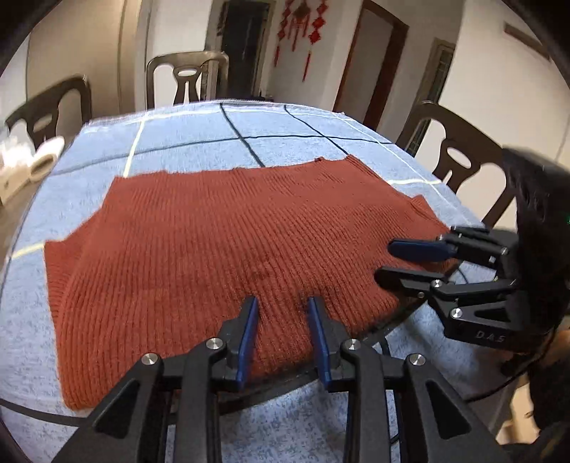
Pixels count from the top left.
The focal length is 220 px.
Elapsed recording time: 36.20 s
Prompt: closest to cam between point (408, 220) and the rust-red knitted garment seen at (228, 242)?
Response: rust-red knitted garment seen at (228, 242)

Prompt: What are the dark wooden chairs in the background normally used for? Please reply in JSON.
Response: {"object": "chair", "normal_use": "sitting on"}

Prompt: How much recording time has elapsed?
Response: The elapsed recording time is 36.20 s.

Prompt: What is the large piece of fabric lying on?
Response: A table with a light blue covering

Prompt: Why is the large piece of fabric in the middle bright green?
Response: It's rust-red, not green.

